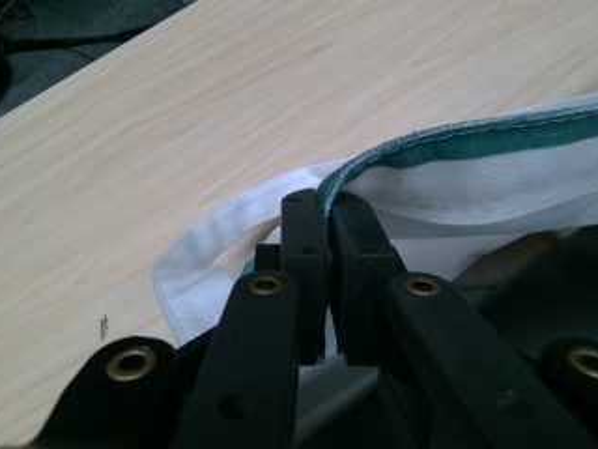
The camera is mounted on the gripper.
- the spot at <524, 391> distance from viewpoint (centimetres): 5.2
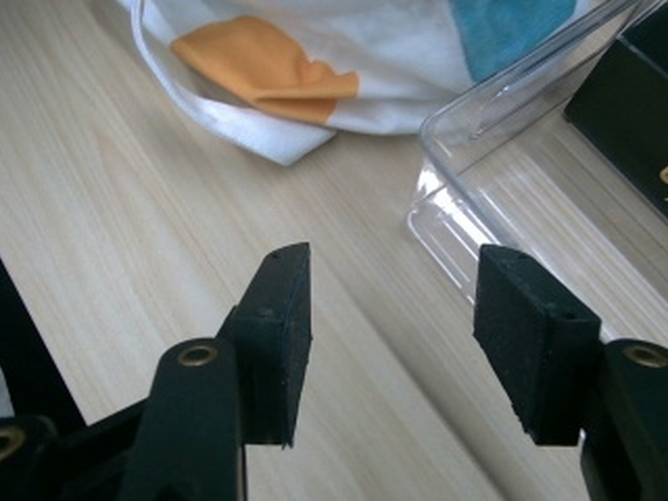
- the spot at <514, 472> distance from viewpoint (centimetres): 17.9
